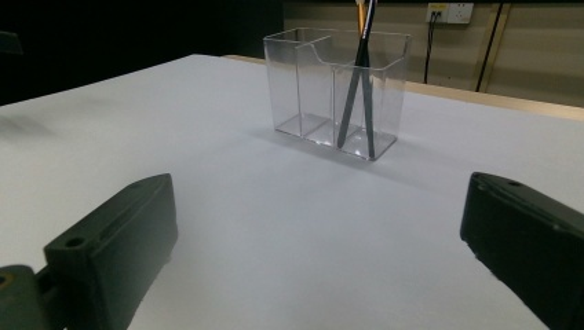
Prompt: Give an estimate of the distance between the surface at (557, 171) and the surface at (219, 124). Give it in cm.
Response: Just about 33.7 centimeters.

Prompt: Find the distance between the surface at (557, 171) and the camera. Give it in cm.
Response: Somewhere near 24.3 centimeters.

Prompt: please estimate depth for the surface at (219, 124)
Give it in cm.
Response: The camera is 37.1 centimeters from the surface at (219, 124).

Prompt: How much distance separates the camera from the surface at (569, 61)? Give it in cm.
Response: 112.3 centimeters from the camera.

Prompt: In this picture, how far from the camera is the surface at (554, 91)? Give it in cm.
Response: Roughly 119.2 centimeters from the viewpoint.

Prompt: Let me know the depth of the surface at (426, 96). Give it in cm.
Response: That's 39.0 centimeters.

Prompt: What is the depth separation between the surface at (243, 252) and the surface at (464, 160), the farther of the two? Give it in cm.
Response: 6.8 centimeters behind.

